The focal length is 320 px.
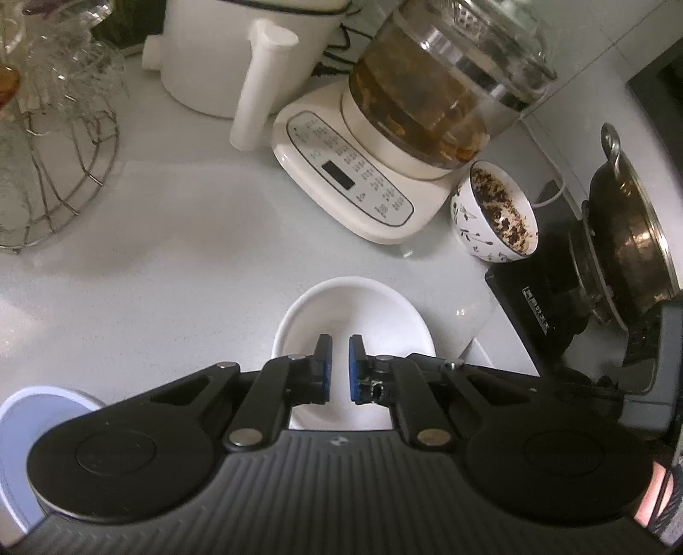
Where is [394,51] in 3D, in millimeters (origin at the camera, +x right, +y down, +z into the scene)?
(43, -179, 217)

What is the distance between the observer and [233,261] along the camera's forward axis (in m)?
0.234

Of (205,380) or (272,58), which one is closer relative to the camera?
(205,380)

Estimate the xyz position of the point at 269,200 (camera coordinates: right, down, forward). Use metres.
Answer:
(-0.063, -0.059, 0.266)

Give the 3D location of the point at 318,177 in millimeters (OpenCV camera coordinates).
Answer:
(-19, -74, 251)

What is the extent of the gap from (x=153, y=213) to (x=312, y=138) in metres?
0.148

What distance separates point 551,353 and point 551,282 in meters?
0.113

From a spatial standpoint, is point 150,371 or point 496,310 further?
point 496,310

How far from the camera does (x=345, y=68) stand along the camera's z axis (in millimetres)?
390

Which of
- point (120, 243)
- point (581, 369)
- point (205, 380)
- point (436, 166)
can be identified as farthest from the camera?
point (581, 369)

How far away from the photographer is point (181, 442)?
53mm

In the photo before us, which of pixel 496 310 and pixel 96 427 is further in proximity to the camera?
pixel 496 310

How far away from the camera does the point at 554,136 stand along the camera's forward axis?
2.002ft

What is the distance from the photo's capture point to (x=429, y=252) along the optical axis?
32.8cm

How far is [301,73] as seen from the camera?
257 millimetres

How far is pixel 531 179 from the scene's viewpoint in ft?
1.744

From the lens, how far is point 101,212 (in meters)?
0.196

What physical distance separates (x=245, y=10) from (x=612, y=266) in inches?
20.86

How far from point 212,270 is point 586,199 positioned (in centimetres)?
81.6

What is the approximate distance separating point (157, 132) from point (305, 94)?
160mm

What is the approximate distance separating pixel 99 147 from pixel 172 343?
184 mm

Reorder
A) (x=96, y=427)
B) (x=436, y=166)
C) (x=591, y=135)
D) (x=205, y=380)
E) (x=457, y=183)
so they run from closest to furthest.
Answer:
(x=96, y=427) → (x=205, y=380) → (x=436, y=166) → (x=457, y=183) → (x=591, y=135)

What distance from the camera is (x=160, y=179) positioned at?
0.227 meters
